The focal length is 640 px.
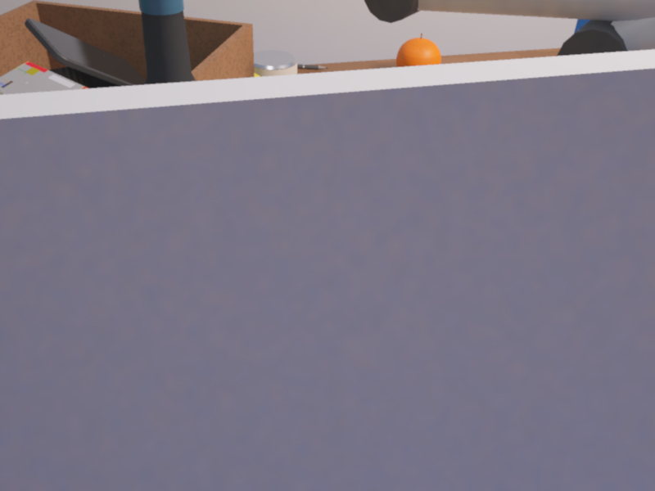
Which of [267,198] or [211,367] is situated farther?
[211,367]

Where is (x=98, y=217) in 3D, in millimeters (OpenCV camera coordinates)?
(-83, -10, 231)

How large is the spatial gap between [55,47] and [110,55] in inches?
5.07

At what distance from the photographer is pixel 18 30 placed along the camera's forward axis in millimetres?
799

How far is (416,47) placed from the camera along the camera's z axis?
3.463 feet

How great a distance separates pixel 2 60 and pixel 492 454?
2.379 ft

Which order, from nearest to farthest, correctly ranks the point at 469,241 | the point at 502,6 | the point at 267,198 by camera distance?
the point at 267,198, the point at 469,241, the point at 502,6

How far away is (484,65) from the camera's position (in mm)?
256

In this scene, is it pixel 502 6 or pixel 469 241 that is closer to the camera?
pixel 469 241

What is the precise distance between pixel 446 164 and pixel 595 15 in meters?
0.459

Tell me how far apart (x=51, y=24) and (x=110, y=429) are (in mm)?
707

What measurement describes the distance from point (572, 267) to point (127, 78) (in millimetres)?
596

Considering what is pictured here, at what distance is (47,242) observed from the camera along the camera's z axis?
0.232 metres

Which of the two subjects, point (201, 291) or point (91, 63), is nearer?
point (201, 291)

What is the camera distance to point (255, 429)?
325mm

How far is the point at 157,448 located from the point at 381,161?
181mm

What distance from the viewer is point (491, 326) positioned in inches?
12.97

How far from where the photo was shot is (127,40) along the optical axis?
82.5 centimetres

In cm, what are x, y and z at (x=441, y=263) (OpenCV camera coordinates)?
(5.3, 0.8, 29.3)

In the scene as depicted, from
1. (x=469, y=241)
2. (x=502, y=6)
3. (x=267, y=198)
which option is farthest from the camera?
(x=502, y=6)

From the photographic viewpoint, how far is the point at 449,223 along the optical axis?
0.918ft

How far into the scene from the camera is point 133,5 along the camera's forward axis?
1.163 metres

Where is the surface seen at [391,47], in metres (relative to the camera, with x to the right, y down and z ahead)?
(0.136, -0.422, 1.349)
